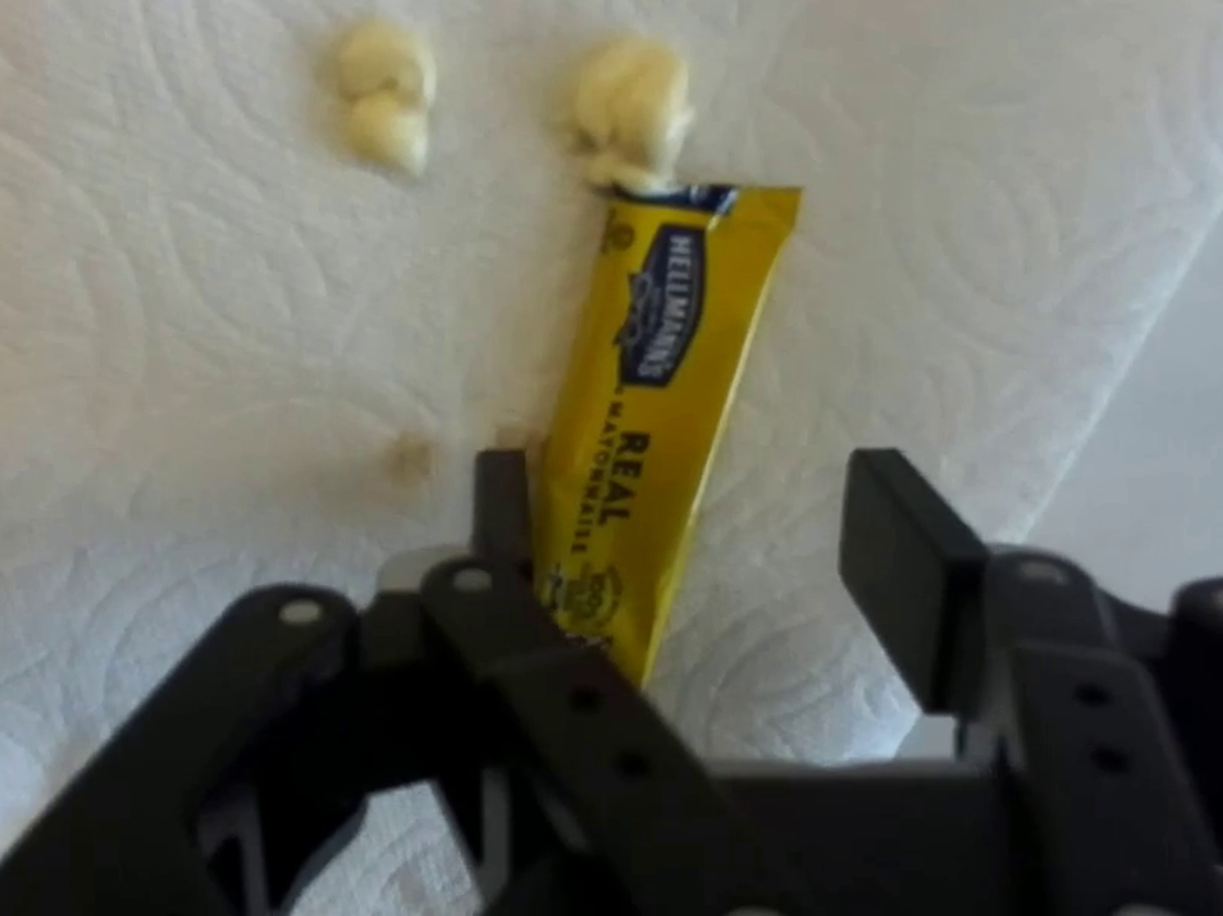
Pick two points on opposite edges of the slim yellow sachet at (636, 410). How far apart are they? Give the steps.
Actual size ≈ 2.4 cm
Edges: (560, 386), (718, 437)
Size in pixels = √((718 − 560)² + (437 − 386)²) = 166 px
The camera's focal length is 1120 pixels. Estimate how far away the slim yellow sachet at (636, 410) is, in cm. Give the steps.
Depth = focal length × actual size ÷ size in pixels = 1120 × 2.4 ÷ 166 = 16.2 cm
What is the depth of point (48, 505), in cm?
15.5
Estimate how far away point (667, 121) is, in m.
0.132
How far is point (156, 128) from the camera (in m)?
0.131
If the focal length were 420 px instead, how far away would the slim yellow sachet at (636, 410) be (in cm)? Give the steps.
Depth = focal length × actual size ÷ size in pixels = 420 × 2.4 ÷ 166 = 6.1 cm
